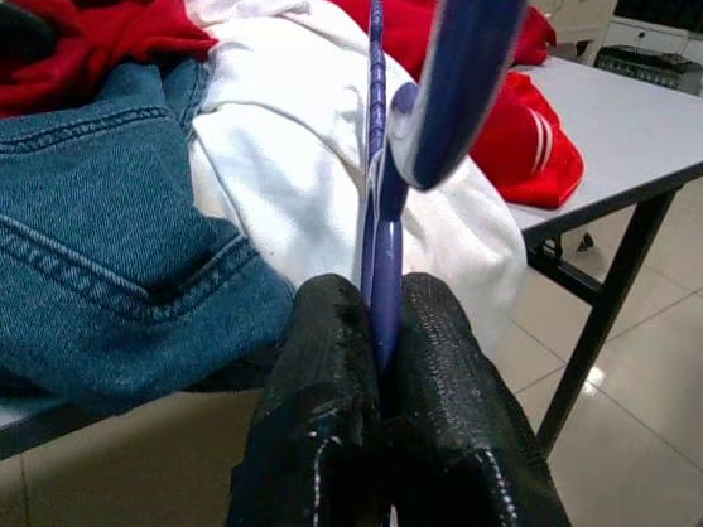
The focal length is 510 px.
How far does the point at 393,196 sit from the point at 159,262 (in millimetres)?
98

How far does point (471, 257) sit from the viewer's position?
0.865ft

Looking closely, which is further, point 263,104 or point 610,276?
point 610,276

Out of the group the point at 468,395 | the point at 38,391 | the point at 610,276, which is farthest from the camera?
the point at 610,276

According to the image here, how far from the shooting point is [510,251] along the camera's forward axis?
0.934ft

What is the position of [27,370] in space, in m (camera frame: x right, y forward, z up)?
(-0.092, 0.140, -0.030)

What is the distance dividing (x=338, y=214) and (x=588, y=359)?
2.149ft

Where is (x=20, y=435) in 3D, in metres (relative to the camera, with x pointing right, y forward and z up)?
(-0.115, 0.172, -0.060)

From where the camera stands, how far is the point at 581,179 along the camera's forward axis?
36.0 centimetres

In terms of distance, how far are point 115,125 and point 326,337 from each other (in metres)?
0.20

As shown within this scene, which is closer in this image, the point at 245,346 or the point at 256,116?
the point at 245,346

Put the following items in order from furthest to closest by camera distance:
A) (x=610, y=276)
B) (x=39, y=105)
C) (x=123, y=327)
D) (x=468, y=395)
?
1. (x=610, y=276)
2. (x=39, y=105)
3. (x=123, y=327)
4. (x=468, y=395)

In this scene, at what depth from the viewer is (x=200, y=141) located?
234mm

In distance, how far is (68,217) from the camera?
15.0cm

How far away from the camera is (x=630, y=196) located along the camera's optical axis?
0.36 m

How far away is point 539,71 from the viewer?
1.991 feet

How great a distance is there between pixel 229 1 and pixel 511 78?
0.866 ft

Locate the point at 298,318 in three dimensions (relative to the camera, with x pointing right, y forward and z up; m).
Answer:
(-0.008, 0.075, -0.008)

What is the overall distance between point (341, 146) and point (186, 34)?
131 millimetres

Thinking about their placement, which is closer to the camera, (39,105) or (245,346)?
(245,346)

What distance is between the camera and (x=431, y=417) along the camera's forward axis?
60 mm

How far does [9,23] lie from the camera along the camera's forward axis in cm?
21.4

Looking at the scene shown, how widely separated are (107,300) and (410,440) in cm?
11.3
